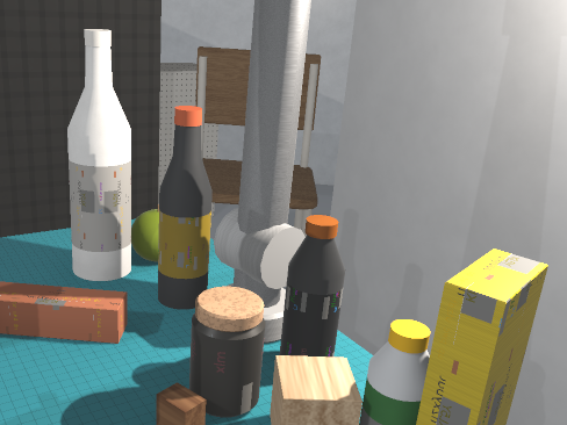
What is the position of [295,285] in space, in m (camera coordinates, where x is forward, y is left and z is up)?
(0.598, -0.011, -0.069)

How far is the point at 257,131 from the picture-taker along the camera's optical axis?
0.623 meters

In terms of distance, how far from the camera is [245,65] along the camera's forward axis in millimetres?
2182

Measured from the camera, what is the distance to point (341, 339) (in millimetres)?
704

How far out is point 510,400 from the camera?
0.523 meters

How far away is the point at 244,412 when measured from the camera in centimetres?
55.4

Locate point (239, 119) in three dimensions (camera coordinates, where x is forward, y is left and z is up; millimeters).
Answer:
(2242, 155, 330)

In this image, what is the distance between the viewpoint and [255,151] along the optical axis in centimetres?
62.9

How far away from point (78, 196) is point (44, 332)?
18.0cm

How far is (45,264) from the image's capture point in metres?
0.815

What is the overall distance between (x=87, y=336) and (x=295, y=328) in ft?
0.724

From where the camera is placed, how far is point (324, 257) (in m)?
0.590

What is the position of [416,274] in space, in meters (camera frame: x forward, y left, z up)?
(1.091, -0.224, -0.106)

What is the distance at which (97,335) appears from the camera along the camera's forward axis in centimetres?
64.6
